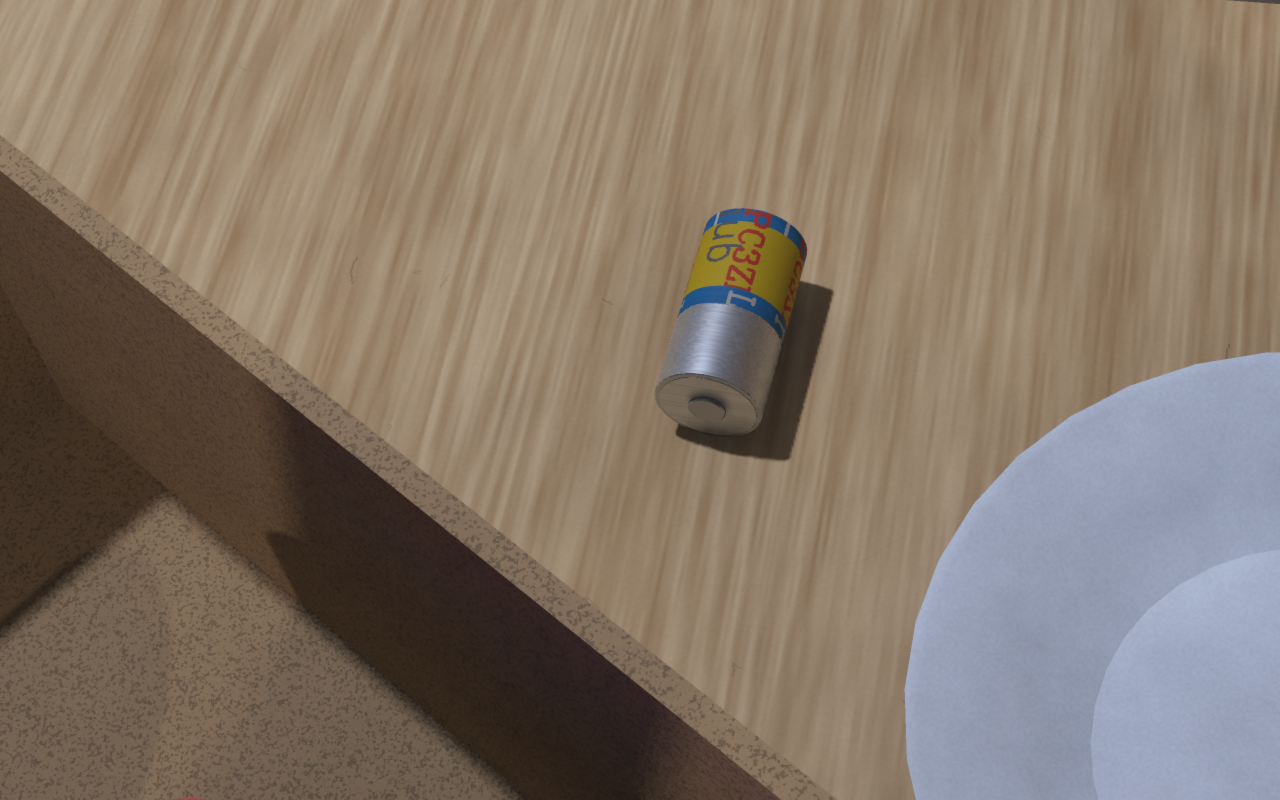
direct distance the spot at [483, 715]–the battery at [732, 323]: 11.6 centimetres
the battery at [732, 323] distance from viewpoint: 51.9 centimetres
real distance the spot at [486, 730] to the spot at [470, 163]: 18.0 centimetres
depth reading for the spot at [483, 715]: 45.8 centimetres
